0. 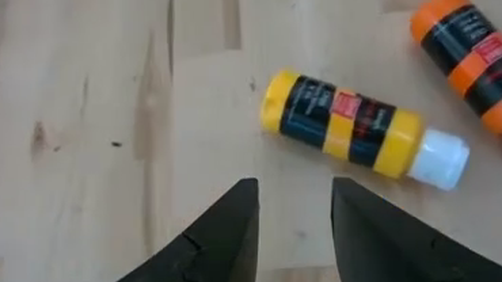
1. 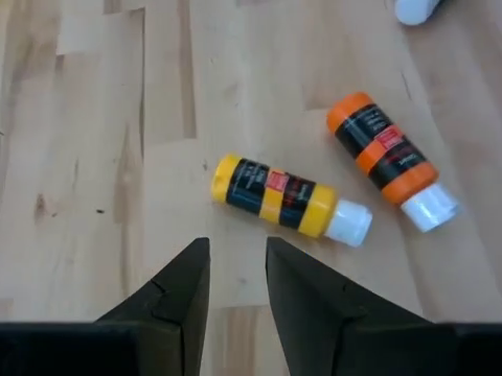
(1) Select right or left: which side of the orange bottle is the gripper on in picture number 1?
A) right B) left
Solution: B
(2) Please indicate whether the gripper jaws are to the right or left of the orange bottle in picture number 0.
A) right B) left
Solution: B
